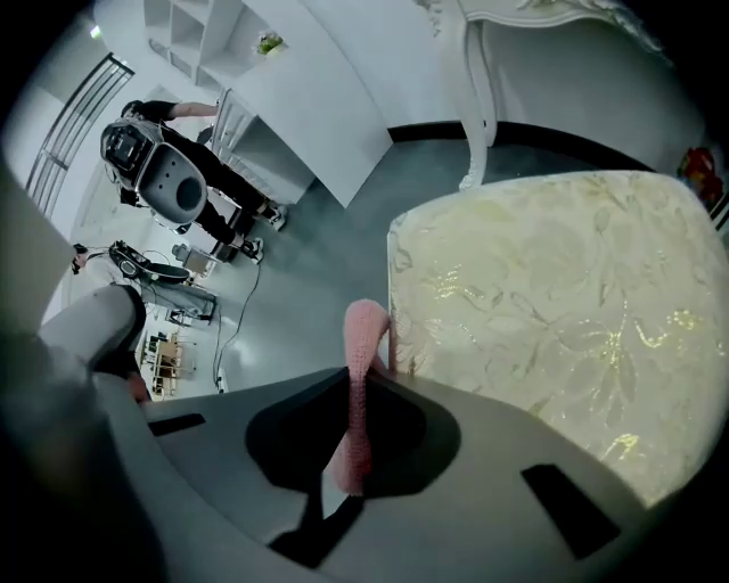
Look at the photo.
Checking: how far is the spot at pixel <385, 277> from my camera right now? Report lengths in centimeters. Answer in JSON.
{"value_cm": 62.3}
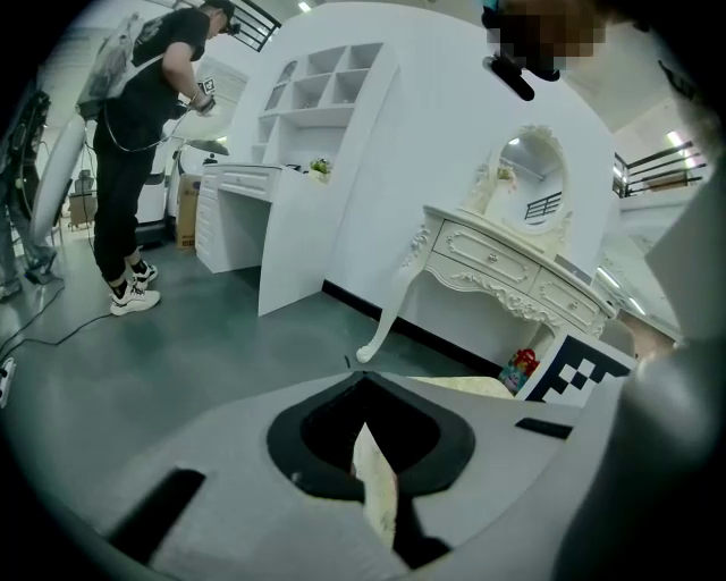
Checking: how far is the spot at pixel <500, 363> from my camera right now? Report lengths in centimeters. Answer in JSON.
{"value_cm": 93.9}
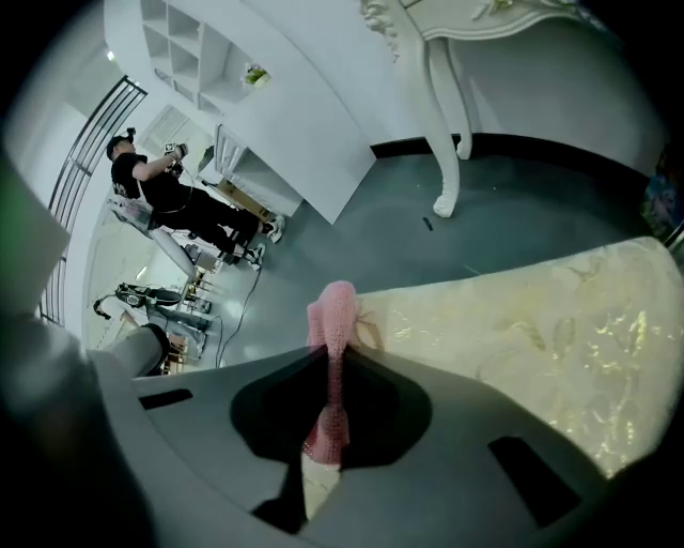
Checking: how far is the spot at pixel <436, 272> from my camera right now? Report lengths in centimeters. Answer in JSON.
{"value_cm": 48.9}
